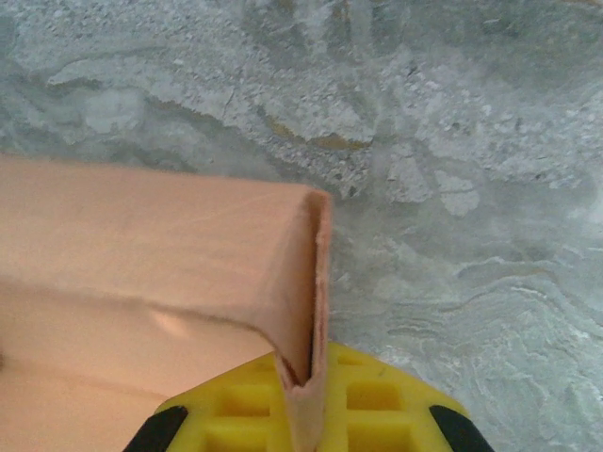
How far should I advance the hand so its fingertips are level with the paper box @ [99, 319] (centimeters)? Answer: Roughly 3.6 centimeters
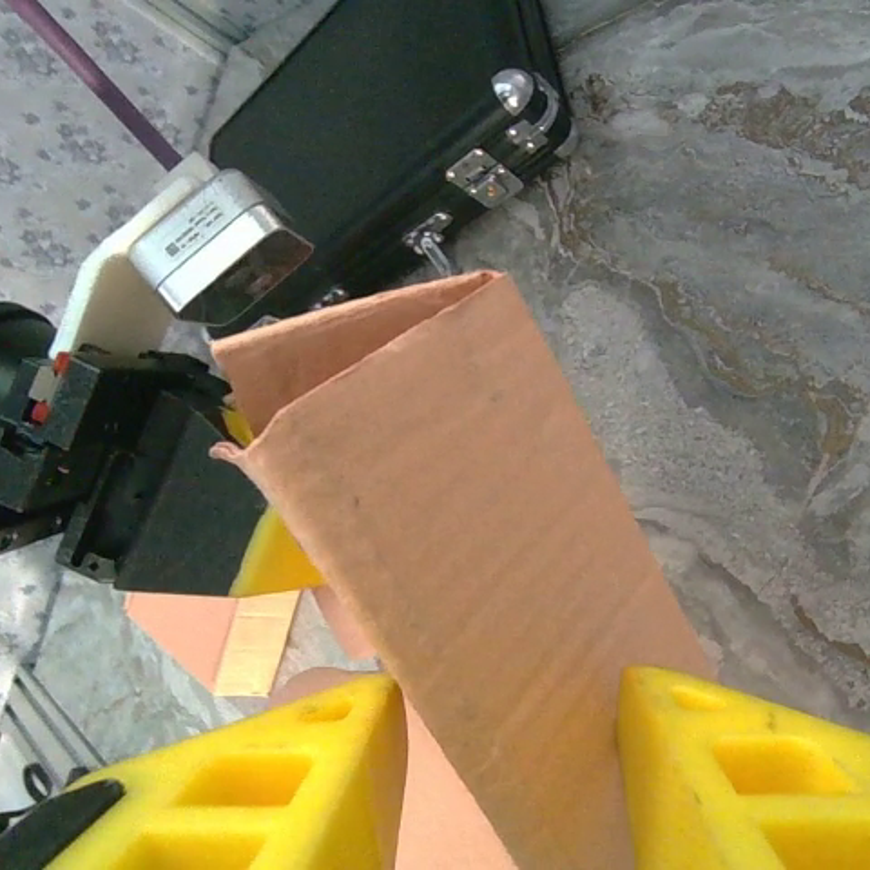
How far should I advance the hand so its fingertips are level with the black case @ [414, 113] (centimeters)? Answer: Roughly 36.6 centimeters
